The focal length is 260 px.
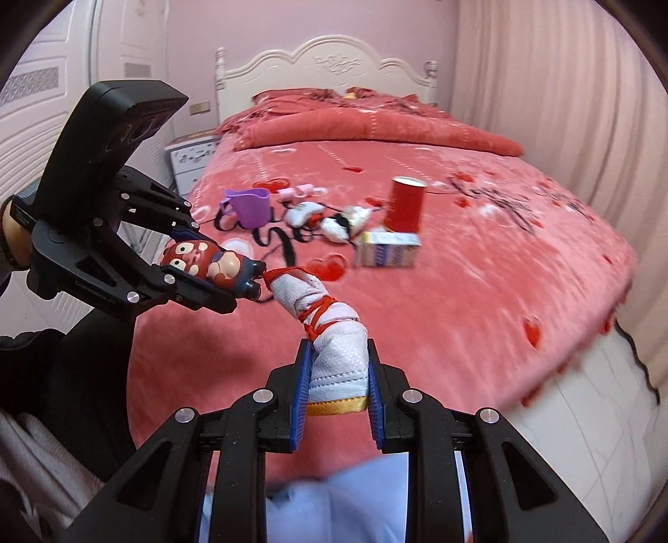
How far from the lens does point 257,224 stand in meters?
0.398

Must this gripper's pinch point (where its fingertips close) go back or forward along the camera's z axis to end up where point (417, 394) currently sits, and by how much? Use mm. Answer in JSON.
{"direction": "back", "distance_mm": 52}

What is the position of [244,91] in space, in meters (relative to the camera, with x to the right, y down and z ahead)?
(-0.674, -1.468, 1.485)

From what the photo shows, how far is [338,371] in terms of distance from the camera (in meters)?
0.100

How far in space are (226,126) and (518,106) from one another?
6.775 feet

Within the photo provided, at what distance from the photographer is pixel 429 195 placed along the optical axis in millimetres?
531

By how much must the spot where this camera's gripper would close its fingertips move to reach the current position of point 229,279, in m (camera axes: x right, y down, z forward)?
(-0.065, -0.039, 0.022)

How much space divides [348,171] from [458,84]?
2.186 metres

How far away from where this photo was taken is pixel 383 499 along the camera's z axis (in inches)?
5.77

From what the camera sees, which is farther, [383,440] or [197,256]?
[197,256]

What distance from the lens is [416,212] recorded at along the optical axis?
367 millimetres

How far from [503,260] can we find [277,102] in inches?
51.18

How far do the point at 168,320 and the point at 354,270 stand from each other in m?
0.232

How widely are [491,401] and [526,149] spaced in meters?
1.991

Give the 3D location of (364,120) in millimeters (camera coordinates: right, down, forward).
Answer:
(126, -646, 874)

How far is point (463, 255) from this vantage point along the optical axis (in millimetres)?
361

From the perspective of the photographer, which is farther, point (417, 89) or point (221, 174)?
point (417, 89)

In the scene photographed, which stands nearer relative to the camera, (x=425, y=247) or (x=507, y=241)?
(x=425, y=247)

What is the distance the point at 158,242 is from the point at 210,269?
1464 mm

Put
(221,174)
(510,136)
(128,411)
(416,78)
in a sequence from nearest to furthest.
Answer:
(128,411) → (221,174) → (510,136) → (416,78)

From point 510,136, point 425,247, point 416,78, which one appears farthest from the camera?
point 416,78

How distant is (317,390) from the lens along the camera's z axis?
0.330 ft

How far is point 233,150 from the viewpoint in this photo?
0.829 m

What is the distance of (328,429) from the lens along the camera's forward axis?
0.199m

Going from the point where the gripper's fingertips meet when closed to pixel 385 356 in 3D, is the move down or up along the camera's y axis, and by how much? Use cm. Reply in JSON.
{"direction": "down", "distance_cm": 3.4}

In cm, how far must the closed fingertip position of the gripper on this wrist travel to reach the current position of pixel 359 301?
15.7

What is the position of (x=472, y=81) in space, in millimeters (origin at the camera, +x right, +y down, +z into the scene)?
(1222, -1766, 1484)
